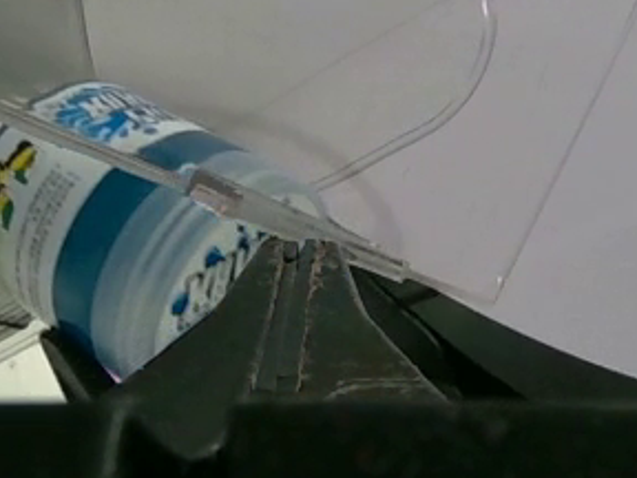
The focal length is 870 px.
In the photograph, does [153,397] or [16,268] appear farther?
[16,268]

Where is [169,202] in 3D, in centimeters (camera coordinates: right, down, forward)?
(-3.4, -0.9, 19.8)

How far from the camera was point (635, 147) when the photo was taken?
0.704 meters

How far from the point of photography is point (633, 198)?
0.704m

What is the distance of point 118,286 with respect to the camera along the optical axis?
197 mm

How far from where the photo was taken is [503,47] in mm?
750

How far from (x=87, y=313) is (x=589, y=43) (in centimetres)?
61.8

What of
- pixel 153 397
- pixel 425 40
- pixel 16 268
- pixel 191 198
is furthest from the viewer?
pixel 425 40

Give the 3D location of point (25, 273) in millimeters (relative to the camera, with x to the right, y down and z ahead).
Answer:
(-72, 8, 217)

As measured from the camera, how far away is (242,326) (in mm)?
103

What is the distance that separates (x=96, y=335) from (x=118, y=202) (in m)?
0.031

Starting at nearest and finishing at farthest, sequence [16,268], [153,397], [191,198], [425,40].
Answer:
[153,397] < [191,198] < [16,268] < [425,40]

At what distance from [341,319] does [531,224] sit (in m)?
0.652

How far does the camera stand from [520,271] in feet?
2.429

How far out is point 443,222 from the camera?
75.9cm

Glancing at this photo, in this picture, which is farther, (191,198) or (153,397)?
(191,198)

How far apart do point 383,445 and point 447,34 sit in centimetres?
74.2

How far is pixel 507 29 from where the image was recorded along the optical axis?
75.0 cm

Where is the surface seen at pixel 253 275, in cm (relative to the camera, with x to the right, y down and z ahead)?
(-0.9, 0.5, 12.5)

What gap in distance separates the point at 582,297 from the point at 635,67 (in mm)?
196

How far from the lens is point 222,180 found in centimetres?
20.7

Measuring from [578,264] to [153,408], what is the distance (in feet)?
2.234
